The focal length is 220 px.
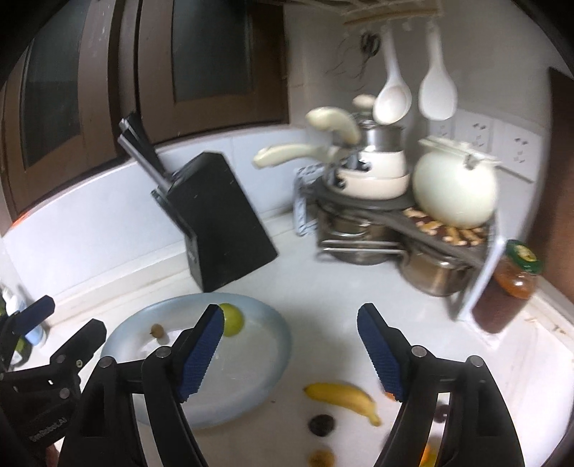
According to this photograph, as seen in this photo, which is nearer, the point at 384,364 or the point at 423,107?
the point at 384,364

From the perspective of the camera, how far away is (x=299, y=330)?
314mm

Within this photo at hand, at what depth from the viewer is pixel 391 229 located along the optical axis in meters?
0.378

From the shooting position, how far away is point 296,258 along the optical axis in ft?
1.533

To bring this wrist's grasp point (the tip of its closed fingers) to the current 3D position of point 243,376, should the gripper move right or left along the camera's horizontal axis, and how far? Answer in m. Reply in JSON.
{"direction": "left", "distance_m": 0.062}

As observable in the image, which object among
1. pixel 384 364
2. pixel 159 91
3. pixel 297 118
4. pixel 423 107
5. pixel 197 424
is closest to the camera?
pixel 384 364

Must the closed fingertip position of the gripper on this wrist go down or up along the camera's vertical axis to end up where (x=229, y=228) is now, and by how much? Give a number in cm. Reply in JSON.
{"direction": "up", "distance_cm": 6.7}

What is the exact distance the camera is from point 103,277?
13.37 inches

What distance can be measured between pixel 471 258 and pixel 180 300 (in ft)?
1.509

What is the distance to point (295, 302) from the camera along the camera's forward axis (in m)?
0.362

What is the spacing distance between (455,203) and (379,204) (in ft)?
0.438

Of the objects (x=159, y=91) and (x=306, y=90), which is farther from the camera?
(x=306, y=90)

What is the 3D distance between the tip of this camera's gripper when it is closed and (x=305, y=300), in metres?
0.242

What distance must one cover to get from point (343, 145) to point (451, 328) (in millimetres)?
367

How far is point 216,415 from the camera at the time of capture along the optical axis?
0.628ft

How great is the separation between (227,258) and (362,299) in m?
0.245

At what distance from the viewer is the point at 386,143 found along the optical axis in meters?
0.328

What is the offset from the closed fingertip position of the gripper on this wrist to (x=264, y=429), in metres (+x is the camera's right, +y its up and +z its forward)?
(-0.031, -0.172, 0.059)

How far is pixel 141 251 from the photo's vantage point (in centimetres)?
38.1

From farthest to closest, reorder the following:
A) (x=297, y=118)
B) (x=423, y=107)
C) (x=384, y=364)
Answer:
(x=297, y=118), (x=423, y=107), (x=384, y=364)

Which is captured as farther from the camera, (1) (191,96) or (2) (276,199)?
(2) (276,199)

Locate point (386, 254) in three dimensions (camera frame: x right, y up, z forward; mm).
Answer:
(194, -15, 418)

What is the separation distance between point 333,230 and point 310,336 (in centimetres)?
20.4

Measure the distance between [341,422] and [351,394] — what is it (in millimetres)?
40

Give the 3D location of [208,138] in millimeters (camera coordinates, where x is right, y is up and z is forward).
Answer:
(-167, 221, 390)

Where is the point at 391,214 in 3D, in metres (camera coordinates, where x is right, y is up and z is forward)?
(0.168, 0.053, 0.337)

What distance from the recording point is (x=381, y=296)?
0.357 meters
